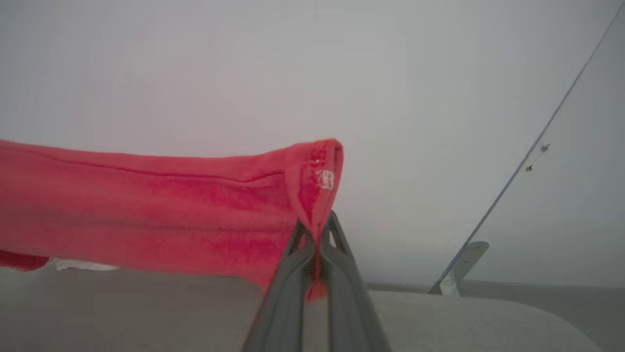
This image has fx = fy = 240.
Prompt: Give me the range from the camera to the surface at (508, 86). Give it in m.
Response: 0.263 metres.

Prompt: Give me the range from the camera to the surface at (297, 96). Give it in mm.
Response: 277 millimetres.

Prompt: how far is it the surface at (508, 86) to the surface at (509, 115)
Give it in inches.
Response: 1.6 inches.

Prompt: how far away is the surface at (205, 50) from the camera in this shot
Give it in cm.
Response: 26.6 centimetres.

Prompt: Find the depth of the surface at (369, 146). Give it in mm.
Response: 322 millimetres.

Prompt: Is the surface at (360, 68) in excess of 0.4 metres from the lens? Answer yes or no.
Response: No.

